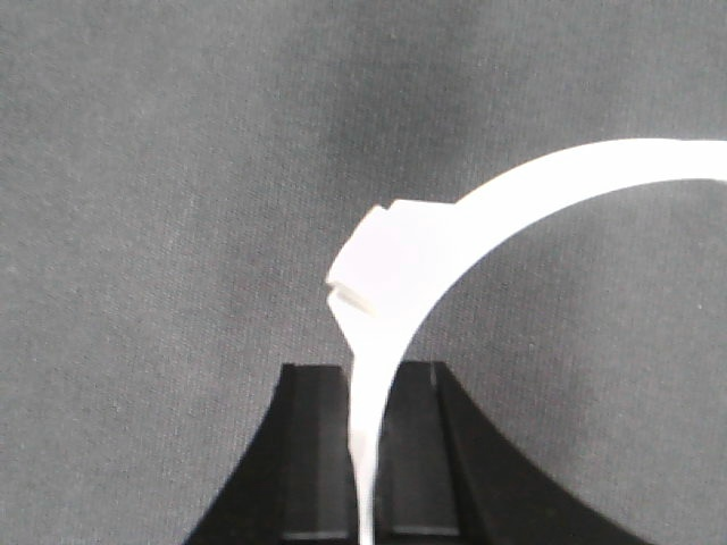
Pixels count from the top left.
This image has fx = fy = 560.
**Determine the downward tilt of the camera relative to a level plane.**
about 84 deg

